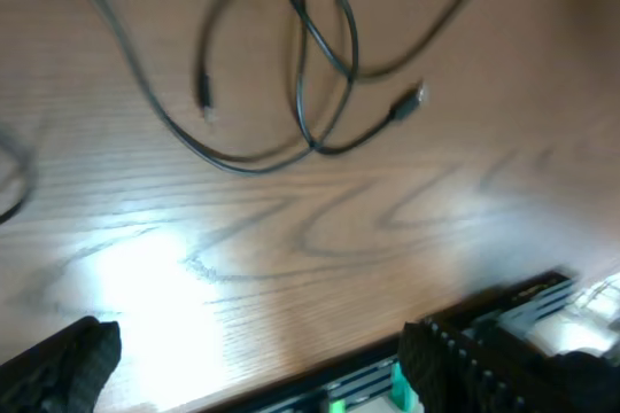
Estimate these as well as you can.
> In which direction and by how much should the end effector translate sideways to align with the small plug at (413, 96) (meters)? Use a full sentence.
Lining my fingers up with the small plug at (413, 96) takes a sideways move of 0.133 m to the right.
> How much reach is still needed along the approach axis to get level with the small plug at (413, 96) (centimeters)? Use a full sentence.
Only counting the approach direction, the small plug at (413, 96) is forward of the fingertip plane by 26.5 cm.
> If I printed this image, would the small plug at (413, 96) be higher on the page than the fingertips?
Yes.
